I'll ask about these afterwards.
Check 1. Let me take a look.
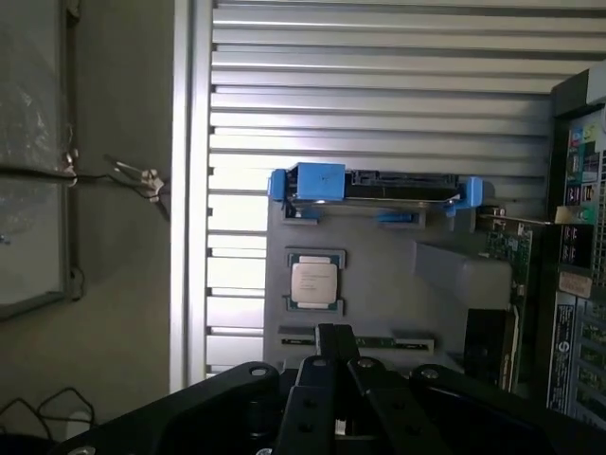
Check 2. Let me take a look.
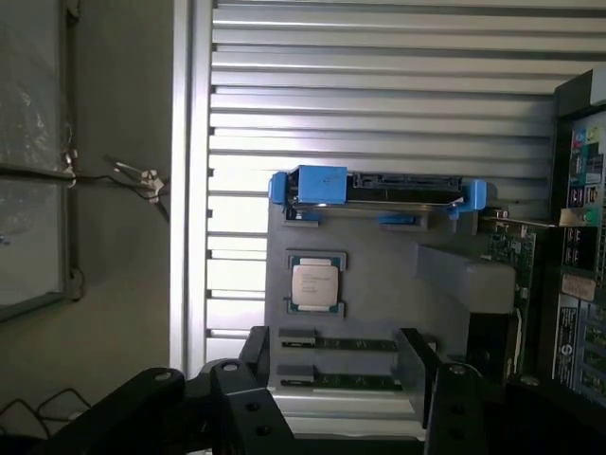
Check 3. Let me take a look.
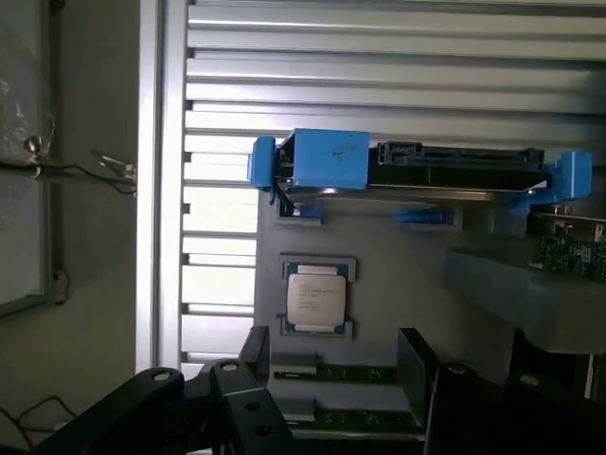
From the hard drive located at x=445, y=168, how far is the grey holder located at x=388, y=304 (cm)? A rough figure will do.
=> 17 centimeters
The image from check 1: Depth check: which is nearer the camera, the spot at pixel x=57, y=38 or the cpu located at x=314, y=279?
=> The cpu located at x=314, y=279
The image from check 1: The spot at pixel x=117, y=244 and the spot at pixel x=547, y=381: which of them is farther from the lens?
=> The spot at pixel x=117, y=244
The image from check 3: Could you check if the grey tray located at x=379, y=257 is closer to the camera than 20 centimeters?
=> No
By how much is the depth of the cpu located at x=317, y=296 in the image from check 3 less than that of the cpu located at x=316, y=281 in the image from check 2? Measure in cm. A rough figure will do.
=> 7 centimeters
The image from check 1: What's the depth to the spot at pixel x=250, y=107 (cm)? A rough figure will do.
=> 36 centimeters
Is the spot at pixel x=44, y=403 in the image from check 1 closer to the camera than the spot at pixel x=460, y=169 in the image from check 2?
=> No
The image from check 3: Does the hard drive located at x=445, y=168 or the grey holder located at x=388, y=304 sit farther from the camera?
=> The grey holder
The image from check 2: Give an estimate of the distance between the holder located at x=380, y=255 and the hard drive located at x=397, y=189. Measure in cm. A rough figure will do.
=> 16 centimeters
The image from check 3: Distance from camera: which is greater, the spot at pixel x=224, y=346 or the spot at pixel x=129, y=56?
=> The spot at pixel x=129, y=56
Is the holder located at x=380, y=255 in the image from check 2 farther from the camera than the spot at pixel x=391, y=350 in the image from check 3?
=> Yes
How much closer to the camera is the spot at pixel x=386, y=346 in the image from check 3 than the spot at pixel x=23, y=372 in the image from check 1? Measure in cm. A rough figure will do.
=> 96 centimeters
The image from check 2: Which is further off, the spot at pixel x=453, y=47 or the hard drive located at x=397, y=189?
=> The spot at pixel x=453, y=47
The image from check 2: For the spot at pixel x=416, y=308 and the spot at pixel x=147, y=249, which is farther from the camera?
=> The spot at pixel x=147, y=249
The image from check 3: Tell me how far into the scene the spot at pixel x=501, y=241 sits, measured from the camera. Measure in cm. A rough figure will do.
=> 28 centimeters
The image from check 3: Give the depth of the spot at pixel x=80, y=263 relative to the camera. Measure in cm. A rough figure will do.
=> 114 centimeters
